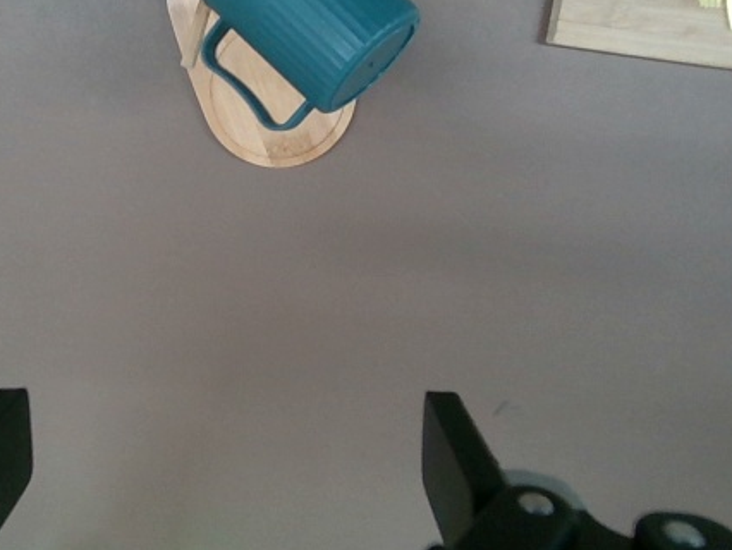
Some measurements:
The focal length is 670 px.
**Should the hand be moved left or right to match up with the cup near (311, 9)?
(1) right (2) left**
(1) right

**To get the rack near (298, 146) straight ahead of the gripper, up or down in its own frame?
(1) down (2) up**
(2) up

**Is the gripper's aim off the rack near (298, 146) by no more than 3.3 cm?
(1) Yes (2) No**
(2) No

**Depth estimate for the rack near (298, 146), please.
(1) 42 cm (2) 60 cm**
(2) 60 cm

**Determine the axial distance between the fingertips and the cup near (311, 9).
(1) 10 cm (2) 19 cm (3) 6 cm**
(2) 19 cm

